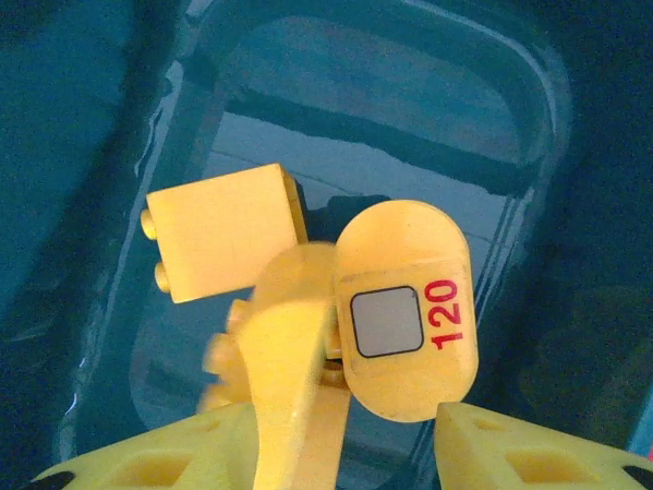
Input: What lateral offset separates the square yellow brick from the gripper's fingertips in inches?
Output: left by 1.3 inches
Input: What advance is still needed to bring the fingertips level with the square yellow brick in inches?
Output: 1.5 inches
